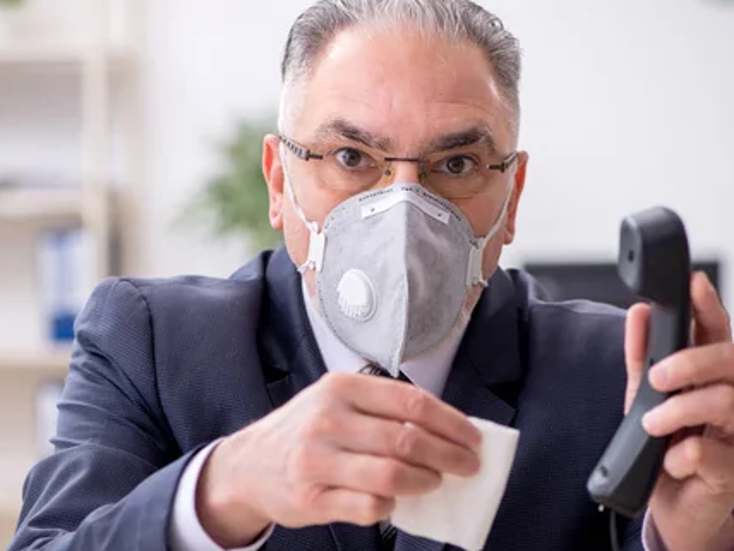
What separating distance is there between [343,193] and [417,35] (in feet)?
0.59

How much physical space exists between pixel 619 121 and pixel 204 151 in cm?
139

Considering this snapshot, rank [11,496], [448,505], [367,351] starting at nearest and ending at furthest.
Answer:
[448,505] < [367,351] < [11,496]

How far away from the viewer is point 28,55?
4.03m

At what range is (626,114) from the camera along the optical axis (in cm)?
427

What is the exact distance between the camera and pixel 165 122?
14.2 feet

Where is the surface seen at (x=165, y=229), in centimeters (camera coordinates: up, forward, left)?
(16, 433, 68)

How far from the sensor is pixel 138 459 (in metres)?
1.30

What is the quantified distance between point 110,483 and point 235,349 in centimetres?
22

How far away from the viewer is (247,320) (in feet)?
4.71

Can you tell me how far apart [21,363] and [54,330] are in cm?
15

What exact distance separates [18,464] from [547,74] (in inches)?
87.7

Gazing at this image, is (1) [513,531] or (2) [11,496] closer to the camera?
(1) [513,531]

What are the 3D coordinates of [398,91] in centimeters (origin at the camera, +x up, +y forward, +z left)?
(18, 129, -3)

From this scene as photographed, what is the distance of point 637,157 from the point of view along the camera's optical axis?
427 cm

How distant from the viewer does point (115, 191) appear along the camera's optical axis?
4263 mm

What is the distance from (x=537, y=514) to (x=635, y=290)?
400 mm

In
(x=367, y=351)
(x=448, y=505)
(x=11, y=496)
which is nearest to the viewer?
(x=448, y=505)

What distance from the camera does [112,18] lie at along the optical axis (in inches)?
171

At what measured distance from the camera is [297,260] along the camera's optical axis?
142cm

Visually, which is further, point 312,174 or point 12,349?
point 12,349

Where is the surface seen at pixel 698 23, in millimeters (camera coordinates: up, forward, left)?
(830, 4258, -1092)

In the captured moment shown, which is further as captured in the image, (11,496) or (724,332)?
(11,496)
